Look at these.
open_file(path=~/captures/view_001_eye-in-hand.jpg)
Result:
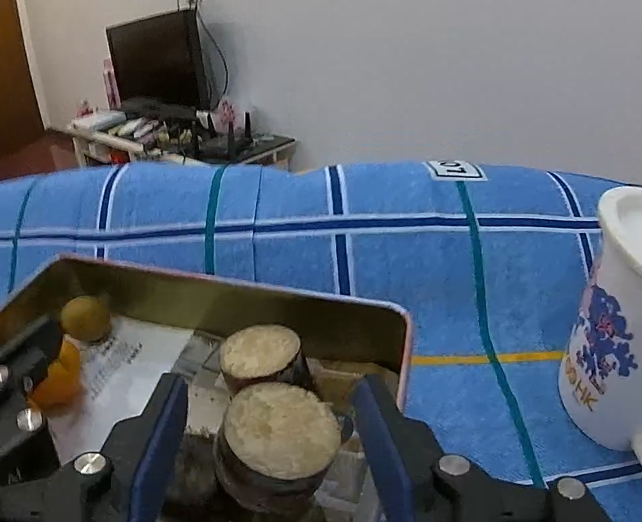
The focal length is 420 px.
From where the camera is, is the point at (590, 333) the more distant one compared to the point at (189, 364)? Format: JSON {"estimate": false}
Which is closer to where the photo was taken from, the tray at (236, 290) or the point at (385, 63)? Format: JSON {"estimate": "tray at (236, 290)"}
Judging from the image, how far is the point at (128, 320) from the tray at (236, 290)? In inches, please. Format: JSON {"estimate_in": 3.4}
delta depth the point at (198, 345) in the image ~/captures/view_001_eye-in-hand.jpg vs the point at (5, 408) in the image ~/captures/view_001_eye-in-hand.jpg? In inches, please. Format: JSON {"estimate_in": 4.9}
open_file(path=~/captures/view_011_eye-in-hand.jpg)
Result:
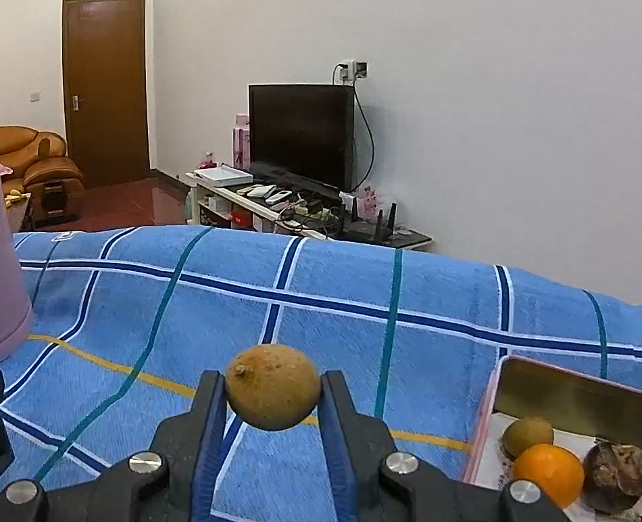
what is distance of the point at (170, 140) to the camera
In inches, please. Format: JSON {"estimate_in": 145.9}
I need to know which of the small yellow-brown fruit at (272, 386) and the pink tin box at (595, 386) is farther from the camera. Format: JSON {"estimate": "pink tin box"}
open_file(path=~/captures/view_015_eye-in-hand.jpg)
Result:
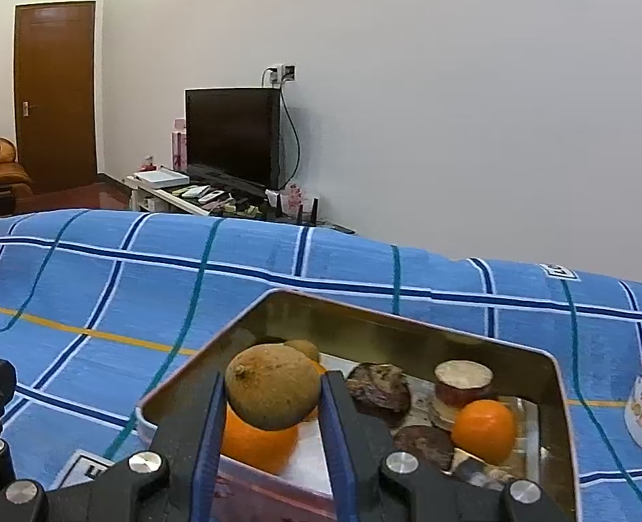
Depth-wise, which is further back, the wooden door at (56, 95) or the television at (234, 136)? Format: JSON {"estimate": "wooden door"}
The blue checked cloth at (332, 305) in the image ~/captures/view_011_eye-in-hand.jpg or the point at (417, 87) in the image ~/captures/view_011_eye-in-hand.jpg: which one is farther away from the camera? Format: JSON {"estimate": "point at (417, 87) in the image ~/captures/view_011_eye-in-hand.jpg"}
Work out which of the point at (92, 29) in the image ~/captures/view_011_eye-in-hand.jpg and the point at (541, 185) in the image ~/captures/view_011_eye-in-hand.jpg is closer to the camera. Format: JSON {"estimate": "point at (541, 185) in the image ~/captures/view_011_eye-in-hand.jpg"}
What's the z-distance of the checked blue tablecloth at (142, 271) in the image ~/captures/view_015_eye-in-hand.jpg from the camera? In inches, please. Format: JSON {"estimate_in": 13.0}
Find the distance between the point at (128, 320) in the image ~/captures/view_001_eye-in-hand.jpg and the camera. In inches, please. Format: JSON {"estimate_in": 8.9}
